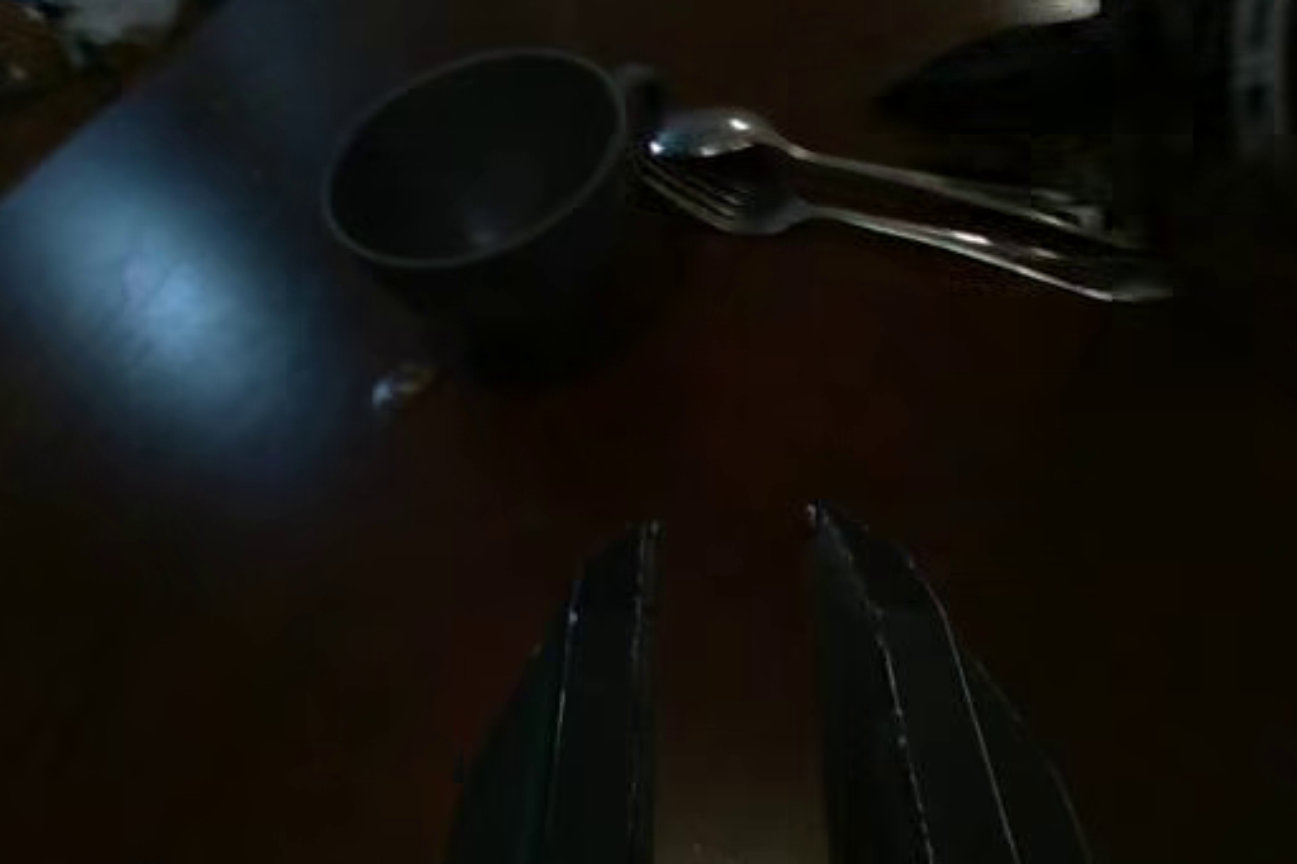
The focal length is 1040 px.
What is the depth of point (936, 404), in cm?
28.2
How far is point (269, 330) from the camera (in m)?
0.362
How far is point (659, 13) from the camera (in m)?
0.427
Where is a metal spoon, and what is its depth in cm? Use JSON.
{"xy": [758, 203], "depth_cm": 34.9}
